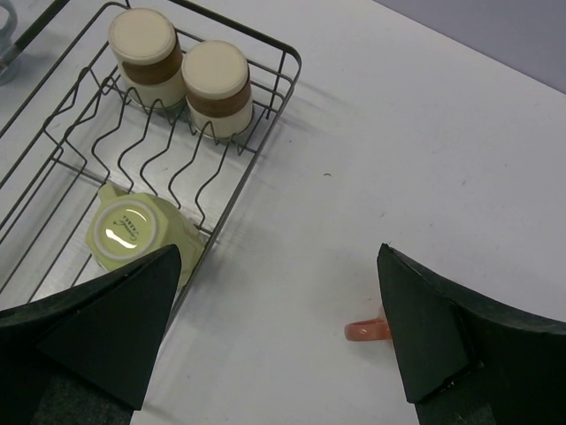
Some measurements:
Looking at this frame, how far are the fingertips from the rack at x=251, y=150? [millimeters] Tell me briefly.

Something like 298 mm.

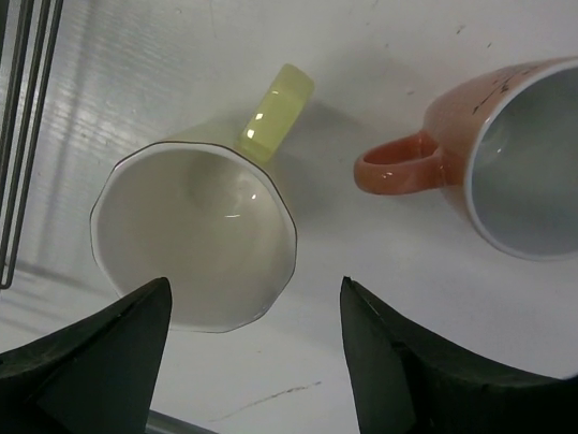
Looking at this frame, how far are the fingertips from the salmon-pink handled mug at x=534, y=158? [millimeters] Tell me briefly.

Something like 180 mm.

